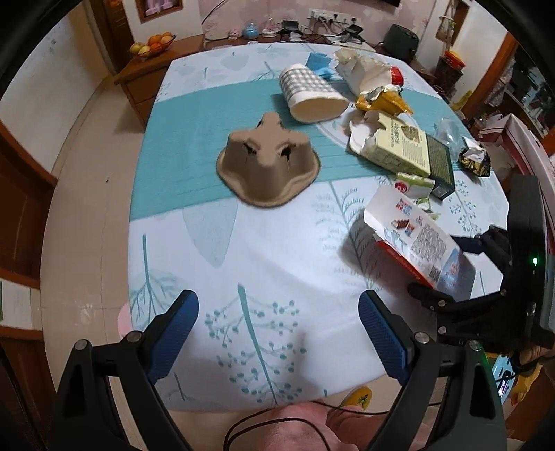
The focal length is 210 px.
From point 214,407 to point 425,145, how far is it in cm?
39.3

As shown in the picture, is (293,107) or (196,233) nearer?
(196,233)

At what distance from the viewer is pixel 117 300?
0.781 metres

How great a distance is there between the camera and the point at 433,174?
204 millimetres

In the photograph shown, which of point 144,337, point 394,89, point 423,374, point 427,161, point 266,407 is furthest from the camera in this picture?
point 394,89

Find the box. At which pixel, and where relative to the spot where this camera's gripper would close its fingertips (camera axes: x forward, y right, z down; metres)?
(416,239), offset (0.053, 0.141, -0.030)

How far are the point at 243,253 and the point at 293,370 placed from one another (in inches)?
4.64

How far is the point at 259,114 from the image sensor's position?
260mm

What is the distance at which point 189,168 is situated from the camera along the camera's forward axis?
22.7 cm

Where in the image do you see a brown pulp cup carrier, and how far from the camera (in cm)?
(267, 167), 18.0 cm

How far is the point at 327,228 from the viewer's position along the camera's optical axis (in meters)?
0.207

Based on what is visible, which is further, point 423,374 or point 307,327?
point 307,327

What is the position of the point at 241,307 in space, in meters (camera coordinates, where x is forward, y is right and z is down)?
(0.181, -0.031, 0.064)

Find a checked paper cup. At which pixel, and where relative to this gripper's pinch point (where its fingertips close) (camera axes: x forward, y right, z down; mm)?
[312, 94], offset (88, 44, -208)

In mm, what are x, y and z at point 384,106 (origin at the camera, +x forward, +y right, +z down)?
(230, 150, -179)

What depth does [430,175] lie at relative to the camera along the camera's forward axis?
0.206m

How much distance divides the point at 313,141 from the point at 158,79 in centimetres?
111.9

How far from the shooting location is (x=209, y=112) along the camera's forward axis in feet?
0.859

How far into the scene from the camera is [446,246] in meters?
0.175

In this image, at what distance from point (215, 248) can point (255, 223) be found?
0.147ft
